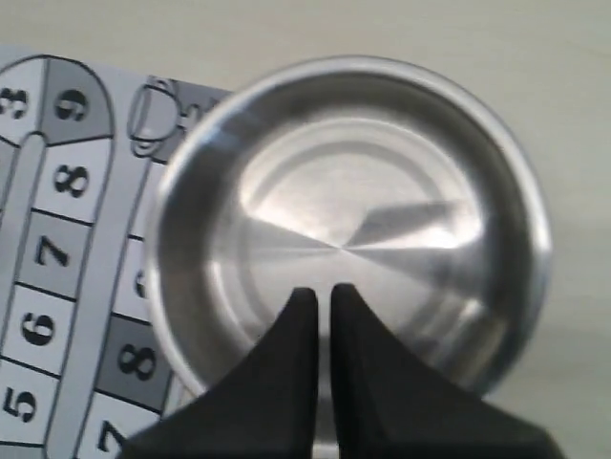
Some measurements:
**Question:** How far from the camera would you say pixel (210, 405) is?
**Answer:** 6.6 cm.

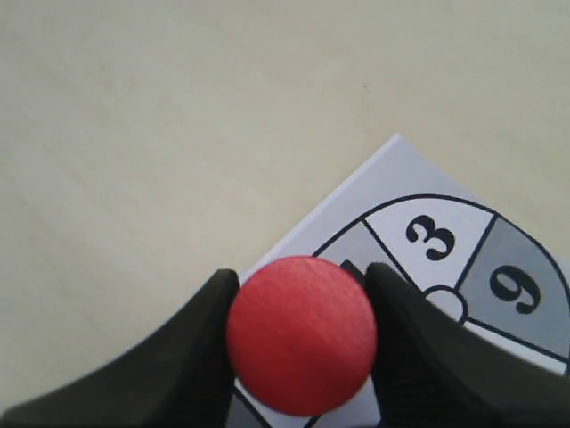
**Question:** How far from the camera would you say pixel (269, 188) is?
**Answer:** 23.1 cm.

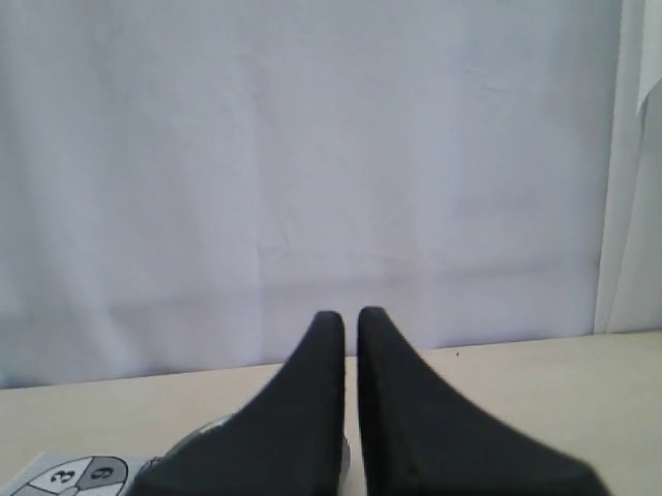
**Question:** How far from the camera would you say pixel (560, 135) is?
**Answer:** 66.6 cm.

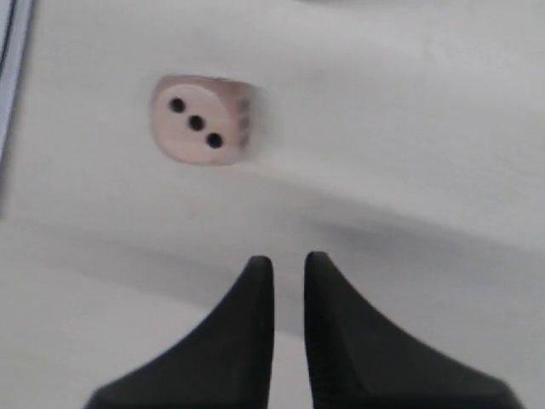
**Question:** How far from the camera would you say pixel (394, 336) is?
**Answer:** 7.3 cm.

